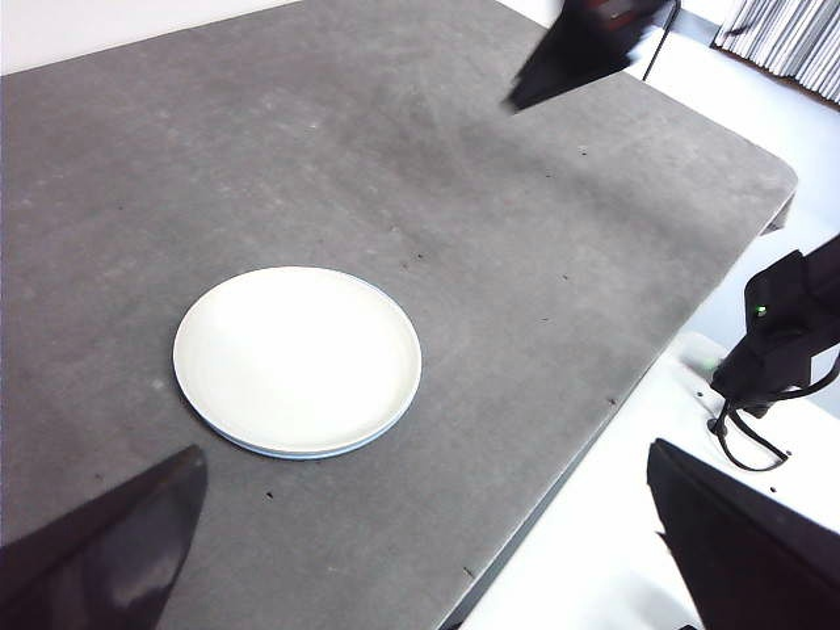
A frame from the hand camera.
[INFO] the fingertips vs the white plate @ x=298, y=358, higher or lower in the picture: lower
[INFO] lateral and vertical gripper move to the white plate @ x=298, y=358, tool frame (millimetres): 119 left, 152 down
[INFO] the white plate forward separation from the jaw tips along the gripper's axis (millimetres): 381
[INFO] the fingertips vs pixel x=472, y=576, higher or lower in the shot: higher
